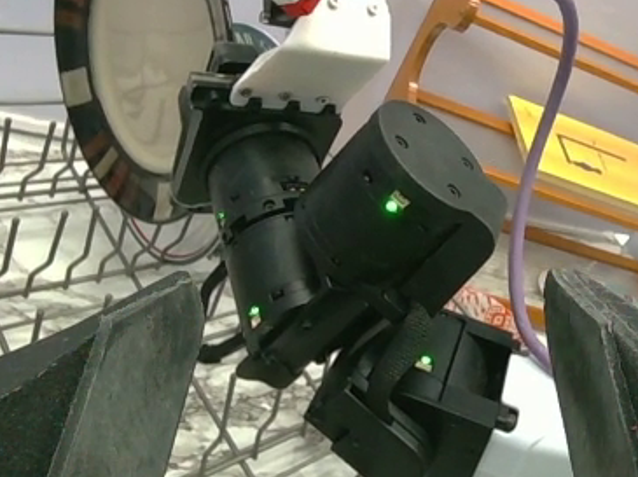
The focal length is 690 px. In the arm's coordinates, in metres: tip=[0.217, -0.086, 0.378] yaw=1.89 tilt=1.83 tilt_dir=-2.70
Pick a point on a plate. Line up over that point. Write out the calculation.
Plate: at (140, 2)
Where the gripper would land: below the image
Offset right in the image ~ -0.131 m
Offset up in the image ~ 0.336 m
Image right, in the arm's axes = (cos(yaw), sin(yaw)) = (cos(1.89), sin(1.89)) = (-0.314, 0.949)
Image up, in the arm's axes = (-sin(yaw), cos(yaw)) = (-0.949, -0.314)
Move = offset right * image right + offset up * image up = -0.131 * (-0.314, 0.949) + 0.336 * (-0.949, -0.314) = (-0.278, -0.230) m
New position = tip + move = (0.217, -0.086) + (-0.278, -0.230) = (-0.061, -0.316) m
Length of the move = sqrt((-0.278)**2 + (-0.230)**2) = 0.361 m
Lined up before moving (within 0.02 m)? 0.361 >= 0.02, so no
